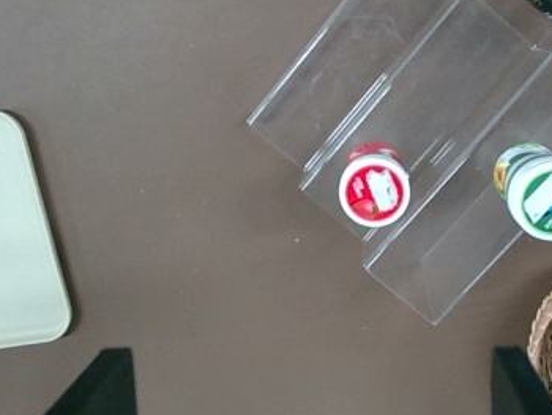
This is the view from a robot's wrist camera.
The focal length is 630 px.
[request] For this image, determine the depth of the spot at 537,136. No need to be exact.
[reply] 462 mm.
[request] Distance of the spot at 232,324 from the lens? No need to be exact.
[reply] 704 mm.
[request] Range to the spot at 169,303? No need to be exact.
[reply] 711 mm.
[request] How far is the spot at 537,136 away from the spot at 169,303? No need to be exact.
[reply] 430 mm.
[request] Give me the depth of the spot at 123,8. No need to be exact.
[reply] 625 mm.
